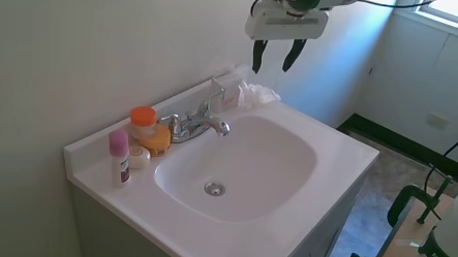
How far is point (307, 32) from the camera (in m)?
0.956
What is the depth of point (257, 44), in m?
0.946
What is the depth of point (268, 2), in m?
0.866
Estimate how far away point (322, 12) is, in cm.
91.6
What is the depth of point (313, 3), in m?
0.729
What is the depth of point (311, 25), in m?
0.944
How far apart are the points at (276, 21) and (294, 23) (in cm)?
4.9
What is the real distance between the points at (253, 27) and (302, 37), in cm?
14.4
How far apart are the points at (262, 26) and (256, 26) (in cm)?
1.3
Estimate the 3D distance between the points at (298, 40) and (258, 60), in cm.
10.5
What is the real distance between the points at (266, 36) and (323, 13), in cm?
13.9
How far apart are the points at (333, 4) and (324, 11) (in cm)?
14.6
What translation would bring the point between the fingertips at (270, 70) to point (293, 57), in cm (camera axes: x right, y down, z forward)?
5.5, -2.8, -1.9
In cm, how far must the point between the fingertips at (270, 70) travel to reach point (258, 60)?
6.5
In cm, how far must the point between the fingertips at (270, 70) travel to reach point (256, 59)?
6.8
